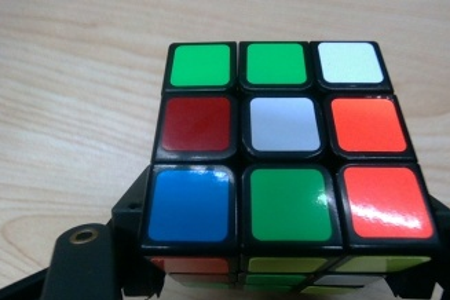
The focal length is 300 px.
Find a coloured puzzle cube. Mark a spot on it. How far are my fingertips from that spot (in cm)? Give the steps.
Where the fingertips would meet: pixel (259, 182), depth ≈ 11.2 cm
Coloured puzzle cube: pixel (288, 209), depth ≈ 5.5 cm
Forward = object depth - fingertip depth = 5.5 - 11.2 = -5.7 cm
Right of the fingertips ≈ 0.1 cm
Down from the fingertips ≈ 0.2 cm
Total distance = √(forward² + right² + down²) = √((-5.7)² + 0.1² + 0.2²) = 5.7 cm
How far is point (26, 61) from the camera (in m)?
0.174
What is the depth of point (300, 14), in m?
0.196
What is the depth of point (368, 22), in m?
0.191
